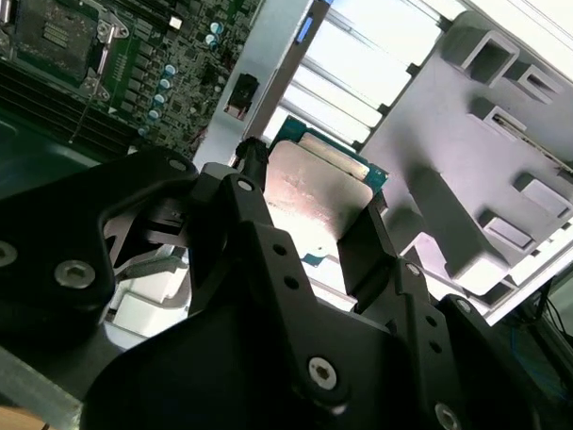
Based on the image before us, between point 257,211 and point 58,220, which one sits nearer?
point 58,220

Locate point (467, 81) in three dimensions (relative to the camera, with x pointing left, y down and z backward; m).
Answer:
(-0.152, -0.111, -0.311)

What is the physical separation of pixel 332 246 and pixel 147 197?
0.286 feet

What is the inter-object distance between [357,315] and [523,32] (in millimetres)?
310

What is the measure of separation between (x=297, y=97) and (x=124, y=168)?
0.254 metres

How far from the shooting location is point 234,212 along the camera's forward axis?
0.101 m

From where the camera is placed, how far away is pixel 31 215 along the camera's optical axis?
0.072 meters

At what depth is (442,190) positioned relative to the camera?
0.318 meters

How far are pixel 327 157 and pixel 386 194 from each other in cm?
24.2

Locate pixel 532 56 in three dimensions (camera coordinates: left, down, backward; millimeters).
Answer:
(-198, -127, -298)

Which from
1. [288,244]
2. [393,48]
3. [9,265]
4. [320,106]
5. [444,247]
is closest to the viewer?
[9,265]

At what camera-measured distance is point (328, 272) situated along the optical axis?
42.5 centimetres

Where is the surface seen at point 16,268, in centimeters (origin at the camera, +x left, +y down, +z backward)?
(4.5, 0.9, -6.1)

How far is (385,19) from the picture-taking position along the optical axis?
0.294m

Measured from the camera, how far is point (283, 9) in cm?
14.6

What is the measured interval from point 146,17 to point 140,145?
4.06 inches

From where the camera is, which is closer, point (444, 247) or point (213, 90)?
point (444, 247)

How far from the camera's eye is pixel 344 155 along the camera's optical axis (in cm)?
14.2

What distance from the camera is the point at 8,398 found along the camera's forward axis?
0.200ft

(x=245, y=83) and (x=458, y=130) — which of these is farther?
(x=458, y=130)

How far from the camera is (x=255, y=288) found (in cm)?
8.0

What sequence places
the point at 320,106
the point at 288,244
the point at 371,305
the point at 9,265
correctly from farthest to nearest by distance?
the point at 320,106
the point at 371,305
the point at 288,244
the point at 9,265
